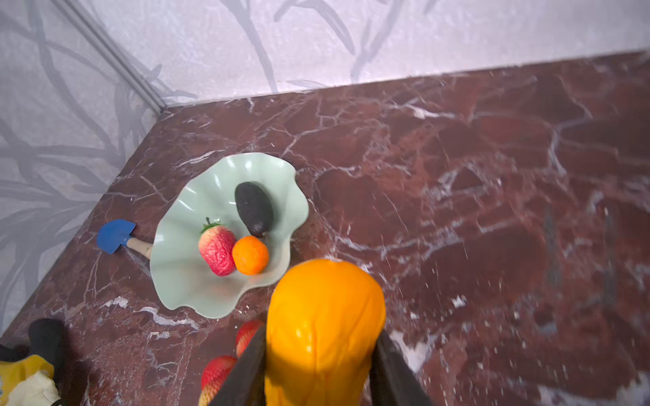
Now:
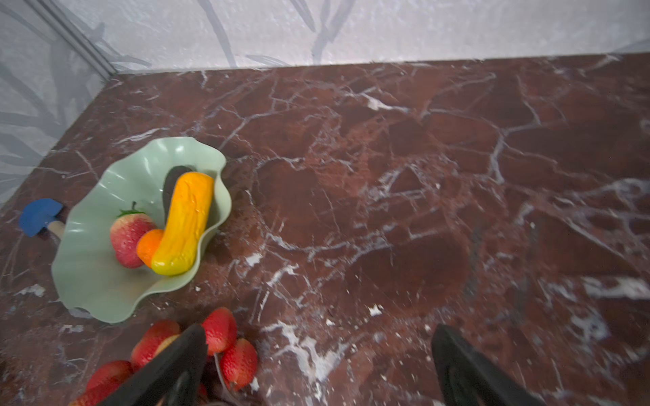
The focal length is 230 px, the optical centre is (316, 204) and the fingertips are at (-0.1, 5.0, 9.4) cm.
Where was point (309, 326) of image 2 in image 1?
[394, 321]
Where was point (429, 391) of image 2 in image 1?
[532, 377]
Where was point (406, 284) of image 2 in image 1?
[485, 275]
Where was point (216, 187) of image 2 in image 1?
[290, 194]
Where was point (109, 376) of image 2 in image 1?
[223, 367]
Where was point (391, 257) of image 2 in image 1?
[465, 251]
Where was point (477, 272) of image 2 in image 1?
[558, 259]
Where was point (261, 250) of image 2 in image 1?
[332, 253]
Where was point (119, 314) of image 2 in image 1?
[221, 309]
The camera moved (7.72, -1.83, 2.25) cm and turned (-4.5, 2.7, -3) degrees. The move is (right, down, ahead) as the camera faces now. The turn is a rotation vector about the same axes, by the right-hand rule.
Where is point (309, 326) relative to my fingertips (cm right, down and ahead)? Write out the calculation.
In image 1: (394, 321)
Lens distortion: small
With the camera's turn undone = (394, 321) rotated by (4.5, -2.7, 3) degrees = (374, 301)
Shift in x = 374 - 309 = 65 px
Pixels from centre = 374 - 316 = 58 px
Depth = (focal length * move right - pixels from centre * move ahead) / shift = (230 * 7.72 - 58 * 2.25) / 65 = (1775.6 - 130.5) / 65 = 1645.1 / 65 = 25.3 cm
Right of the camera: about -0.7 cm
Down from the camera: about 12.7 cm
From the fingertips = (right, down, depth) - fingertips = (-0.7, 12.7, 25.3) - (-0.1, 5.0, 9.4) = (-0.6, 7.7, 15.9) cm
If I closed now, would that point be between the fingertips? no
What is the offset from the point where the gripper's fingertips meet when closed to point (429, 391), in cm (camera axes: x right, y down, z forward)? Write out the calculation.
In image 1: (532, 377)
Lens distortion: small
With the camera's turn undone = (532, 377) rotated by (4.5, -2.7, 3) degrees = (494, 354)
Shift in x = 494 - 429 = 65 px
Pixels from centre = 494 - 316 = 178 px
Depth = (focal length * move right - pixels from centre * move ahead) / shift = (230 * 7.72 - 178 * 2.25) / 65 = (1775.6 - 400.5) / 65 = 1375.1 / 65 = 21.2 cm
Right of the camera: about 10.5 cm
Down from the camera: about 16.3 cm
From the fingertips = (right, down, depth) - fingertips = (10.5, 16.3, 21.2) - (-0.1, 5.0, 9.4) = (10.6, 11.3, 11.8) cm
If I closed now, would that point be between the fingertips? no
